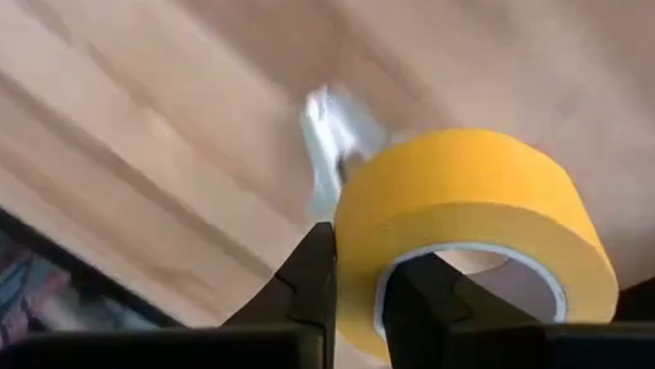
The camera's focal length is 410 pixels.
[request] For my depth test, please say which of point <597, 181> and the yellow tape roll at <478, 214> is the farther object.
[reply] point <597, 181>
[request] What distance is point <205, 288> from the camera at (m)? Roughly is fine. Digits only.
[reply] 0.27
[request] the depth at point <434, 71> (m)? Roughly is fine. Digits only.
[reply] 0.16
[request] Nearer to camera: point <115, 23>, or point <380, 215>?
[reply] point <380, 215>
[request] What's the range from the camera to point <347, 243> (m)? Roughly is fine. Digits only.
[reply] 0.09
